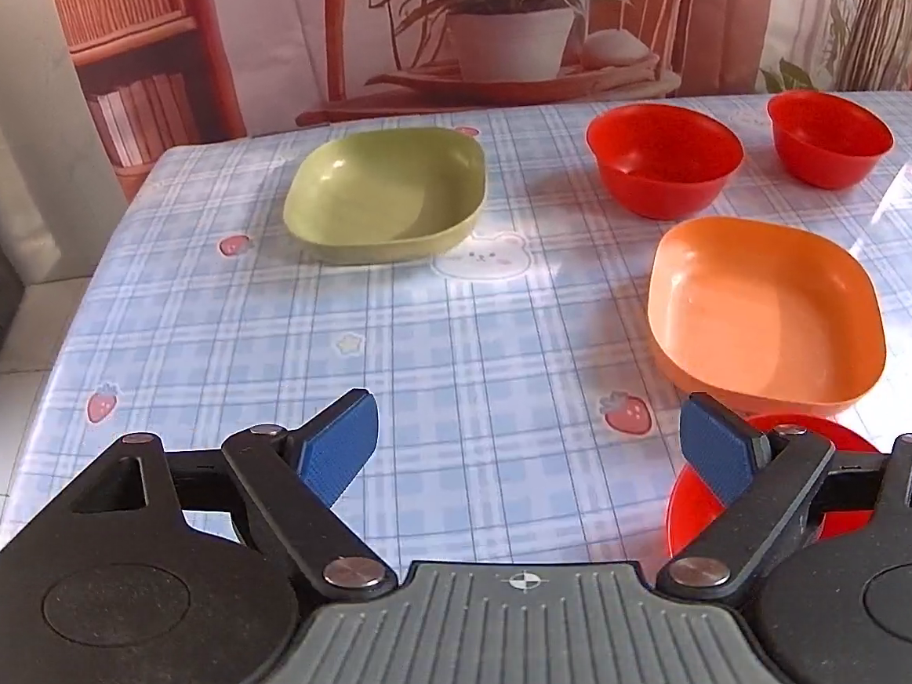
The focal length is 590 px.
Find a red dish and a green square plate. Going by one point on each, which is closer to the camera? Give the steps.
Red dish: at (694, 501), depth ≈ 22.4 cm
Green square plate: at (388, 193), depth ≈ 45.6 cm
Depths: 22.4 < 45.6
Answer: red dish
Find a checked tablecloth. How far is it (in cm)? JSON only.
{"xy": [458, 357], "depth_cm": 33.8}
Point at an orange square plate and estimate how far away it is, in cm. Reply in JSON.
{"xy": [764, 312], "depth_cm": 35.5}
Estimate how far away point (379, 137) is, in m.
0.469
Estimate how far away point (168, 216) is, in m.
0.444
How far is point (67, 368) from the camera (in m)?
0.319
